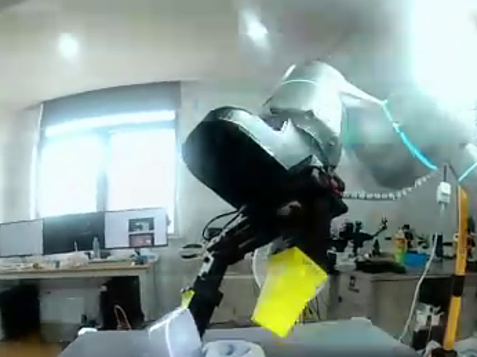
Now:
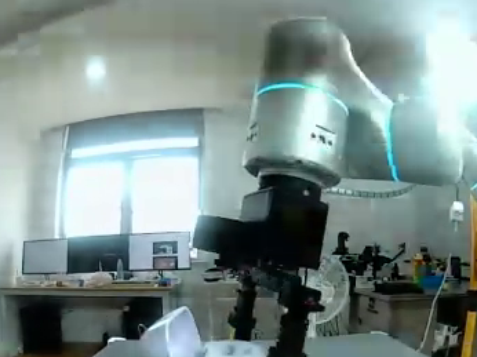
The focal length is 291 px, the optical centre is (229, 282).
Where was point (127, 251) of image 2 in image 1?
[103, 229]
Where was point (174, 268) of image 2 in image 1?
[151, 245]
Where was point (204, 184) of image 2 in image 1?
[181, 158]
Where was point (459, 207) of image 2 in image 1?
[447, 189]
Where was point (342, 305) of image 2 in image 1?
[323, 284]
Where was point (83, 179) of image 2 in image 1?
[58, 157]
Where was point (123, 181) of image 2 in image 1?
[99, 157]
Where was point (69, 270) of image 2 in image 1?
[45, 252]
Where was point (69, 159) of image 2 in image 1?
[44, 137]
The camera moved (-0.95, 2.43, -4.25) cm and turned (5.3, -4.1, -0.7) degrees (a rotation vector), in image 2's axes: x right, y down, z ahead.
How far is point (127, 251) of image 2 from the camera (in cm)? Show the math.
In image 1: (103, 229)
Lens distortion: too large to triangulate
Depth ≈ 243.2 cm
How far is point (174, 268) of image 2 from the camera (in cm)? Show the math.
In image 1: (151, 245)
Lens distortion: small
With the camera's turn undone = (151, 245) rotated by (-5.3, 4.1, 0.7) degrees = (174, 272)
Disparity in y = 272 − 268 = 4 px, too small to triangulate
Depth ≈ 244.7 cm
